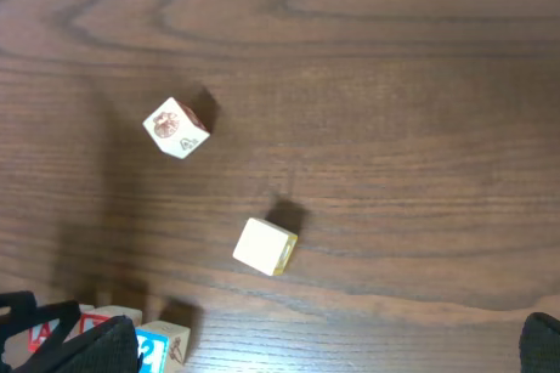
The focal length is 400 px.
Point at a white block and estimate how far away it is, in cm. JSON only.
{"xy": [266, 243], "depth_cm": 26.3}
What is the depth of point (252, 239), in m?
0.265
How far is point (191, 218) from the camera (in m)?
0.307
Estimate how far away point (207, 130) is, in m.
0.308
